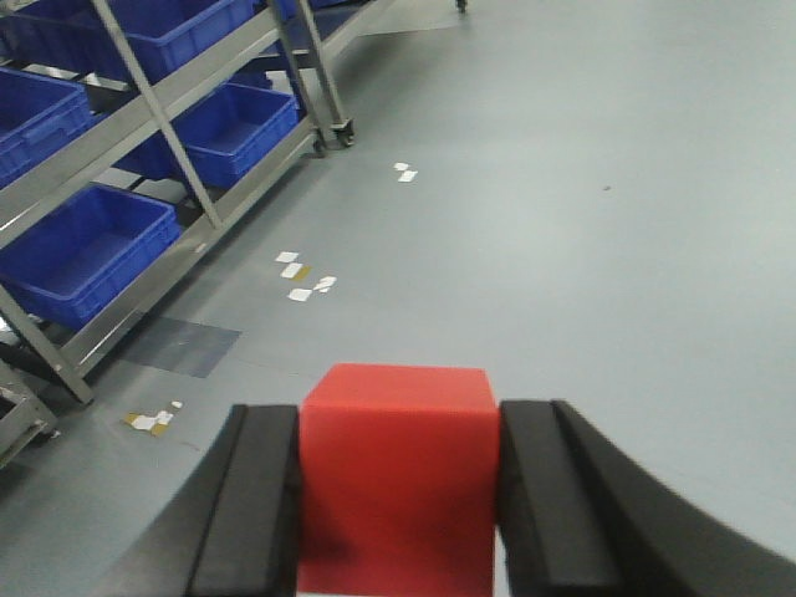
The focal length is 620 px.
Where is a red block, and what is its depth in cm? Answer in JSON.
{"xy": [399, 486], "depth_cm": 10.4}
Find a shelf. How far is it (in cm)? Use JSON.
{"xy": [187, 88], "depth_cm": 155.9}
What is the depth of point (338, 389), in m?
0.11
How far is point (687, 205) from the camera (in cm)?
172.4
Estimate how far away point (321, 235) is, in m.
1.92
